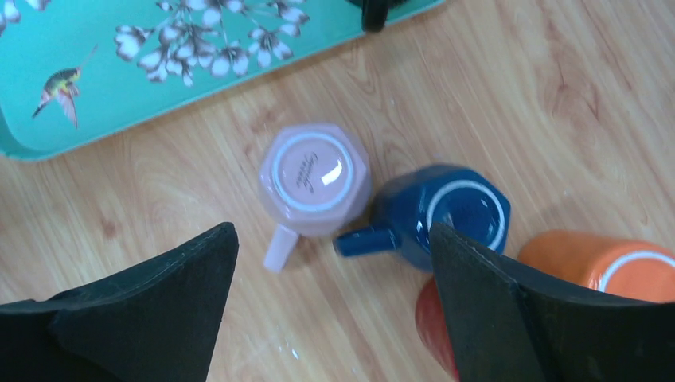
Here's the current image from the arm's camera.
Which way should the tray seen at (111, 61) slide to reach the farther side edge of the photo, left or right?
=> Right
To spot the tray seen at (111, 61) near the beginning of an edge-to-edge sweep of the photo, should the sweep begin at the left or right edge?
=> Left
